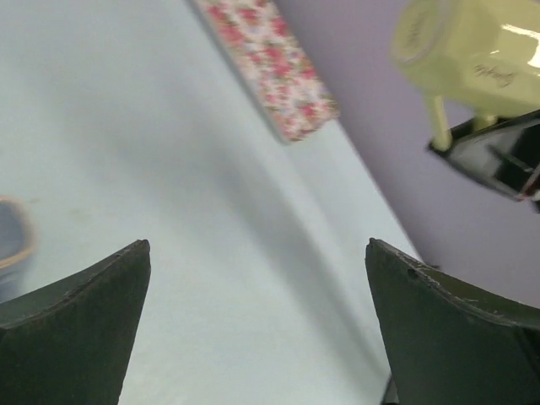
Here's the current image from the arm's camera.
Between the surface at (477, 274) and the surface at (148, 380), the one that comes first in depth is the surface at (148, 380).
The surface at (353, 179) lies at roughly 70.1 cm from the camera.
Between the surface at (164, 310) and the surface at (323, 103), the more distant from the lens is the surface at (323, 103).
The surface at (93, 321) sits 9.5 cm from the camera.
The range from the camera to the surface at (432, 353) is 9.5 cm.
